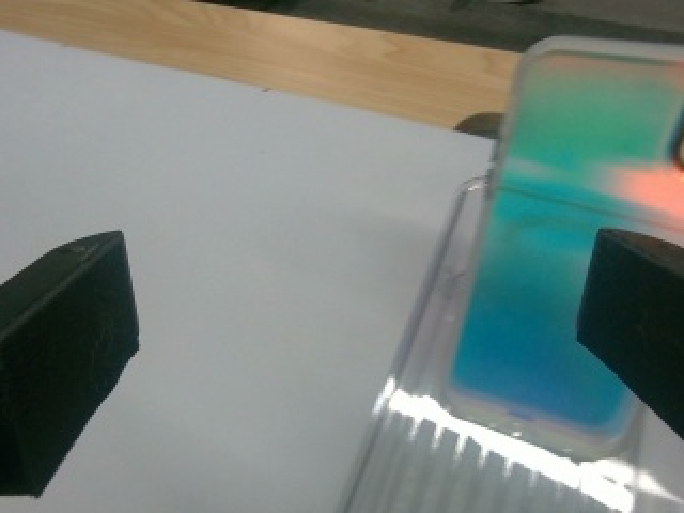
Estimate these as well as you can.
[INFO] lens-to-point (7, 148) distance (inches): 13
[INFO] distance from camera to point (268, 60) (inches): 15
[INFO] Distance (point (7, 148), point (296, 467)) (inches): 12
